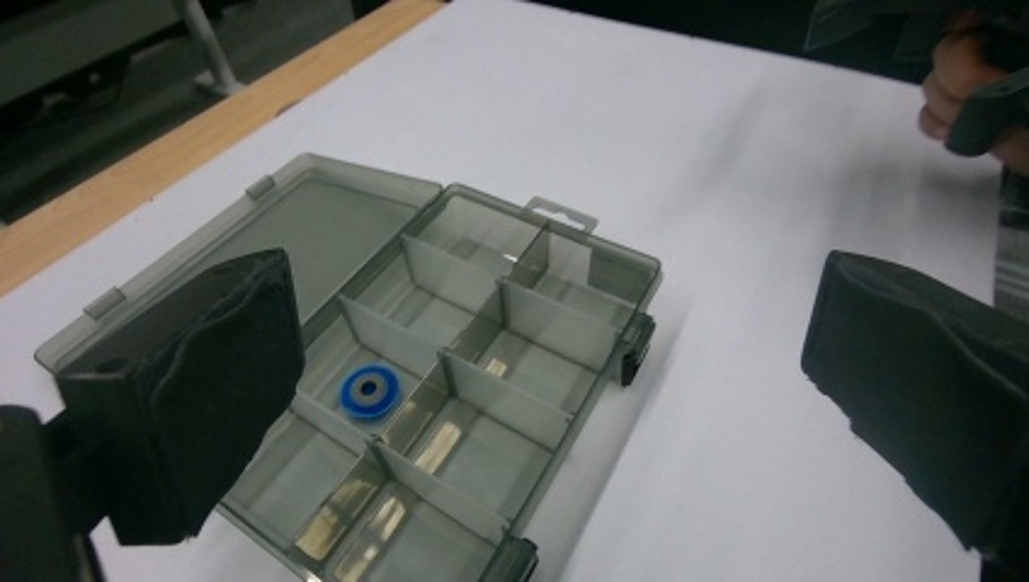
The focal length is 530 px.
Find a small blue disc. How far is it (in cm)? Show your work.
Location: (370, 394)
Endpoints: (340, 391), (399, 391)
Size in the image = 399 - 340 = 59 px
Real size ≈ 3.0 cm
Depth = focal length * real size / size in the image = 530 * 3.0 / 59 = 26.9 cm
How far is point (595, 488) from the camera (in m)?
0.234
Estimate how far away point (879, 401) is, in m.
0.073
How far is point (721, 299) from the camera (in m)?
0.300
